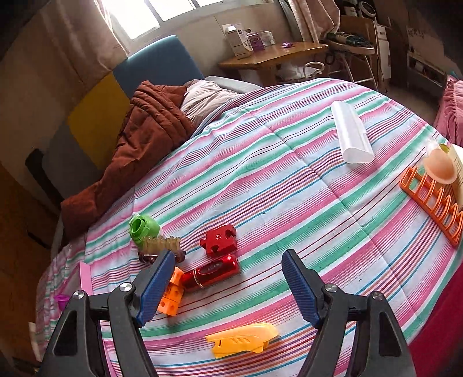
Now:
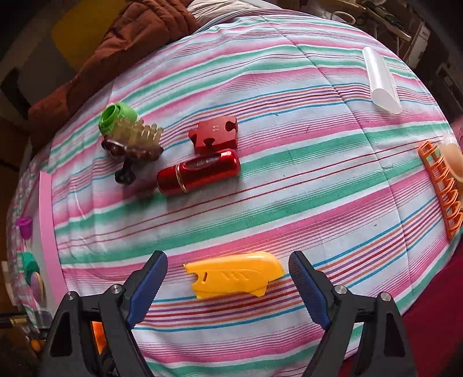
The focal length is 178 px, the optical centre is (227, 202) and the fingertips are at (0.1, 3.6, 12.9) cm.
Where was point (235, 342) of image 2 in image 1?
out of view
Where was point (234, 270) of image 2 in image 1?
[239, 336]
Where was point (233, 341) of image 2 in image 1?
out of view
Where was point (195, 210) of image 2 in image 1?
[211, 299]
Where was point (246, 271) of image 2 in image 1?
[248, 336]
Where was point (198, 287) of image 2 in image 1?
[216, 350]
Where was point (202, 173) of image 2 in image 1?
[212, 275]
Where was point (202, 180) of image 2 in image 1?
[213, 279]
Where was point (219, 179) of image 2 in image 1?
[225, 277]
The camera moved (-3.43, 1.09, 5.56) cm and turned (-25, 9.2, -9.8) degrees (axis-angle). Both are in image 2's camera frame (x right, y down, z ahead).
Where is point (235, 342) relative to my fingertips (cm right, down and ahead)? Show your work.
Match in image 1: out of view, so can't triangulate
Depth ≈ 11.9 cm
Right of the camera ≈ 0.7 cm
Down from the camera ≈ 12.2 cm
Offset = (right, down, depth) - fingertips = (0.7, 12.2, 11.9) - (0.1, 3.6, 12.9) = (0.6, 8.6, -1.0) cm
Between the fingers? no
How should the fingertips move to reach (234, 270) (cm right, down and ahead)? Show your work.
Match in image 1: (239, 336)
Lens distortion: noticeable, but triangulation still works here
Corrected for the turn = (239, 336) rotated by (25, -9.2, 9.8) degrees = (197, 238)
Disparity in x = 197 - 234 = -37 px
Pixels from centre = 197 - 227 = -30 px
Depth = (focal length · move right - pixels from centre · move ahead) / disparity = (178 · (-3.43) - (-30) · 5.56) / (-37) = (-610.54 - (-166.8)) / (-37) = -443.74 / (-37) = 12.0 cm
Right of the camera ≈ 0.5 cm
Down from the camera ≈ 4.8 cm
Offset = (right, down, depth) - fingertips = (0.5, 4.8, 12.0) - (0.1, 3.6, 12.9) = (0.4, 1.2, -0.9) cm
Between the fingers? yes
